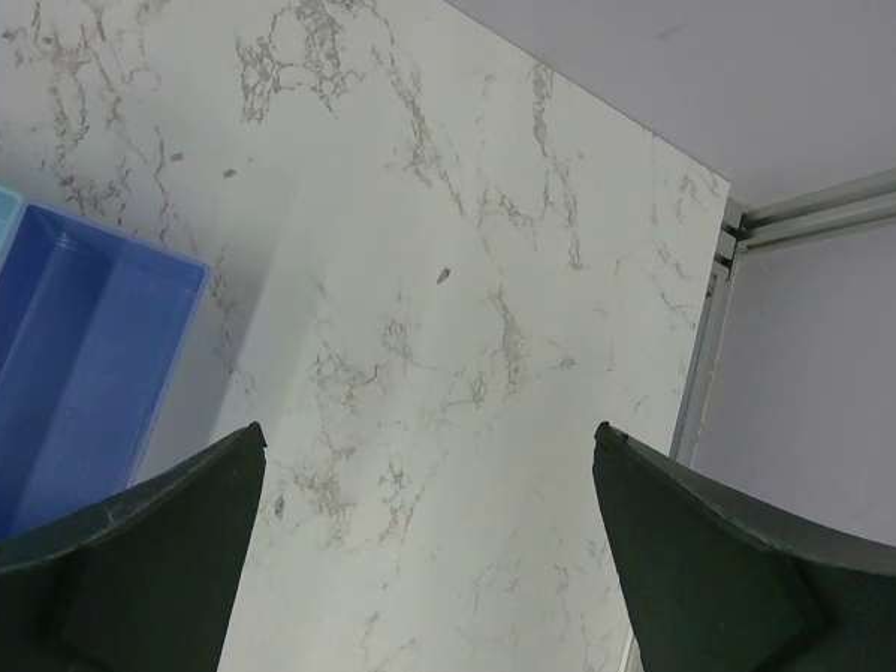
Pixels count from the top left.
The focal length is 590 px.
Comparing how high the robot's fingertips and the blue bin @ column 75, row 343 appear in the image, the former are lower.
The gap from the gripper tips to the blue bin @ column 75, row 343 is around 233 mm.
